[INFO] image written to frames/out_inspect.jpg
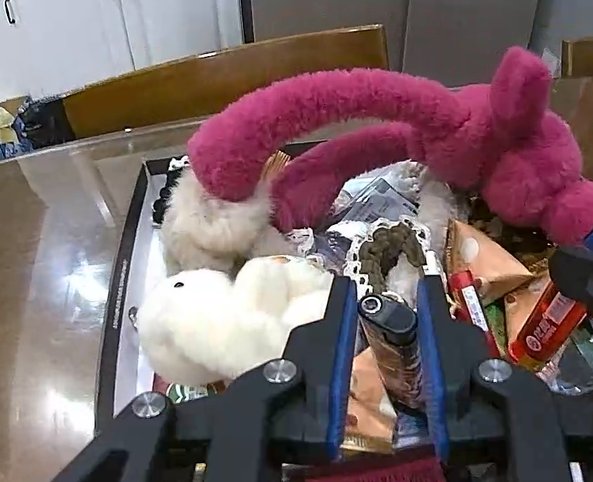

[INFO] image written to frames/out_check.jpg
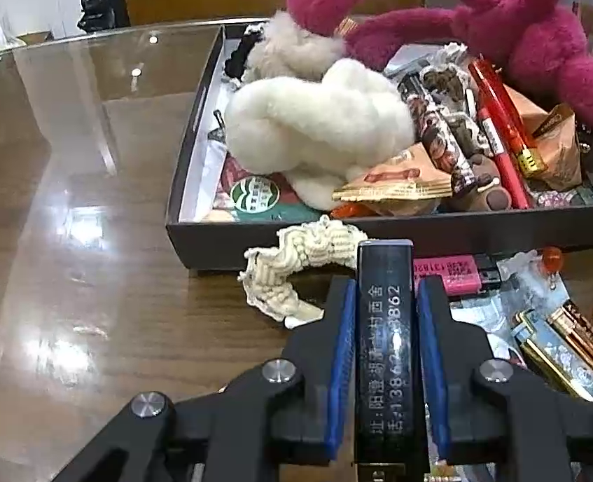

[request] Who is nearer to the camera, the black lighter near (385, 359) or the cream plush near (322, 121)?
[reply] black lighter
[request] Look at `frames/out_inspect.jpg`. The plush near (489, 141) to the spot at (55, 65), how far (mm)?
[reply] 1744
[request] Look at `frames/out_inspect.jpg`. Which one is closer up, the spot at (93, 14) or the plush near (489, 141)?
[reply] plush near (489, 141)
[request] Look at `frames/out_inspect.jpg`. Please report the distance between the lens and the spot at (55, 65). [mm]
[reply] 1418
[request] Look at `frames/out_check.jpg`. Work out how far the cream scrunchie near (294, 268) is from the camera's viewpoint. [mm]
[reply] 186
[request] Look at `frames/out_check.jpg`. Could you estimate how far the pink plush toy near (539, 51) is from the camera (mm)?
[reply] 222
